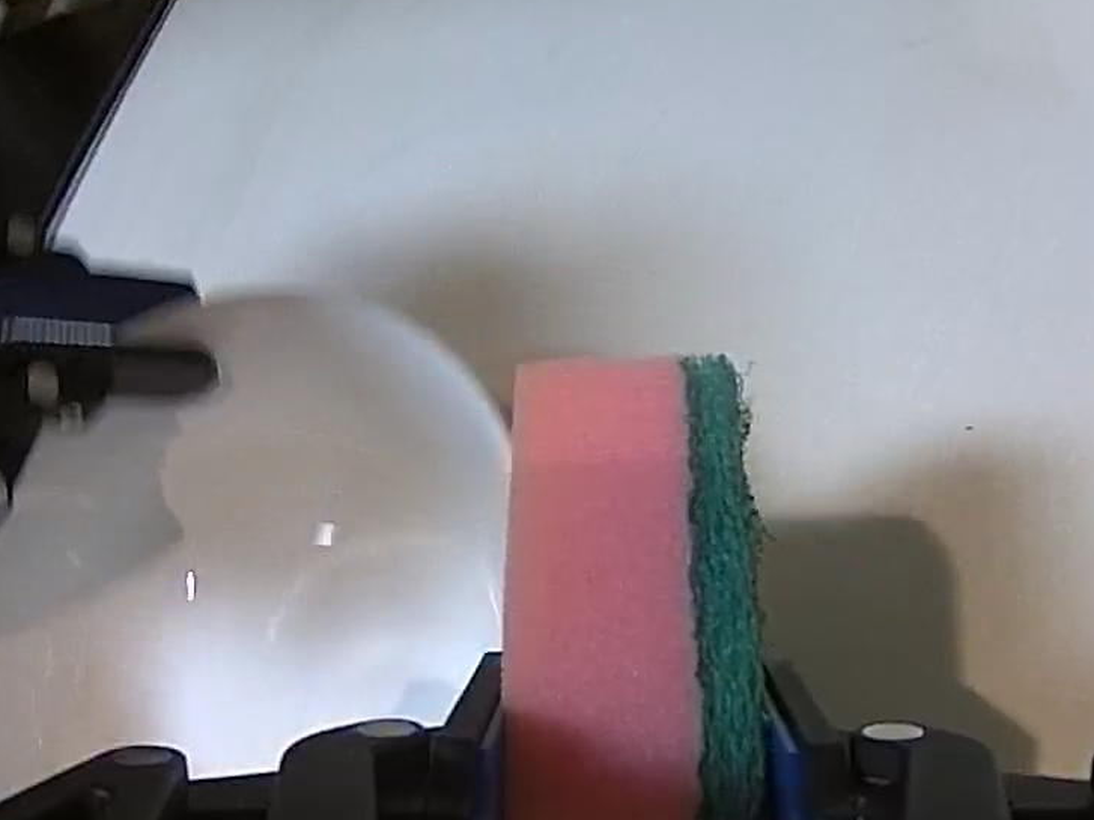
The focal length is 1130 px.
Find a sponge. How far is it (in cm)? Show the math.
Position in the image: (631, 595)
Endpoints: (504, 653), (760, 646)
Size in the image = √((760 - 504)² + (653 - 646)²) = 256 px
True size ≈ 2.9 cm
Depth = focal length × true size / size in the image = 1130 × 2.9 / 256 = 12.8 cm
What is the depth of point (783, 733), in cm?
11.7
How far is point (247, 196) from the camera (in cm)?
38.3
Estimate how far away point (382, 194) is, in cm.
36.6
